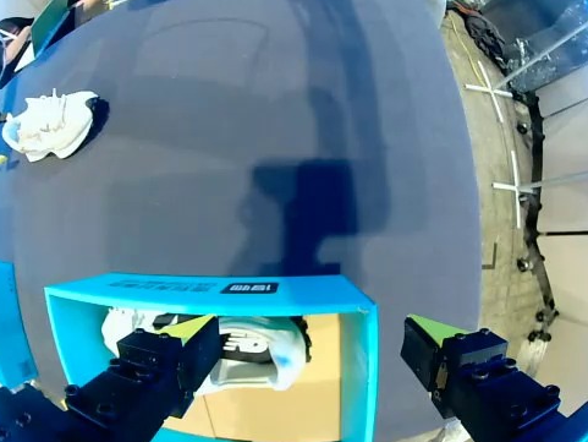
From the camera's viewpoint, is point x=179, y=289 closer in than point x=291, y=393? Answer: Yes.
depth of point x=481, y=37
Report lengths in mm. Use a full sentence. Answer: Point x=481, y=37 appears at a camera distance of 1078 millimetres.
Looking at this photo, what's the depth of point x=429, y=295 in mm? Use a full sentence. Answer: Point x=429, y=295 has a depth from the camera of 328 millimetres.
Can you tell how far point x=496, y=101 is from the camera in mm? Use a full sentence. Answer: Point x=496, y=101 is at a depth of 1129 millimetres.
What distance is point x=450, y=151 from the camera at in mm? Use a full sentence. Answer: From where the picture was taken, point x=450, y=151 is about 340 millimetres away.
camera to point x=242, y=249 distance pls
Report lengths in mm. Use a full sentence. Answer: The z-distance from the camera to point x=242, y=249 is 334 millimetres.
